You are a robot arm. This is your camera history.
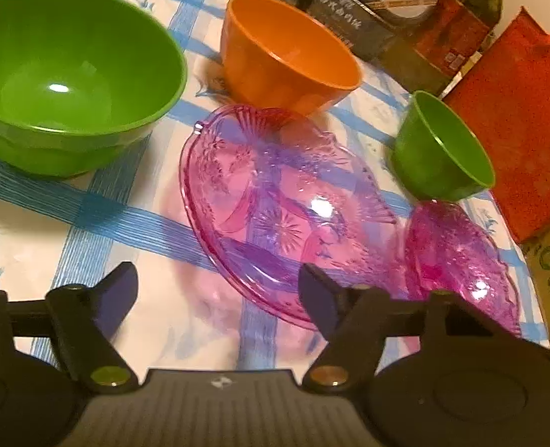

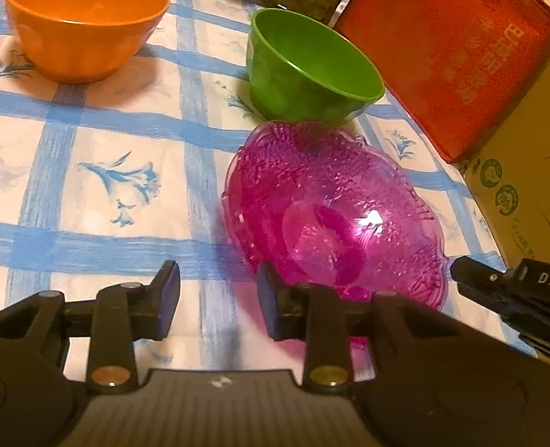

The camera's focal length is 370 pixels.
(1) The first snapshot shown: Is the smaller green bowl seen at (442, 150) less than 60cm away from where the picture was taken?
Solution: yes
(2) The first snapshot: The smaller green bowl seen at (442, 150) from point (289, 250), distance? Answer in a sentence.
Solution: The 3D distance between the smaller green bowl seen at (442, 150) and point (289, 250) comes to 20.2cm.
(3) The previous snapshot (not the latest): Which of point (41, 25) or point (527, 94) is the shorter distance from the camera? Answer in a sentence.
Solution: Depth-wise, of point (41, 25) and point (527, 94), the nearer is point (41, 25).
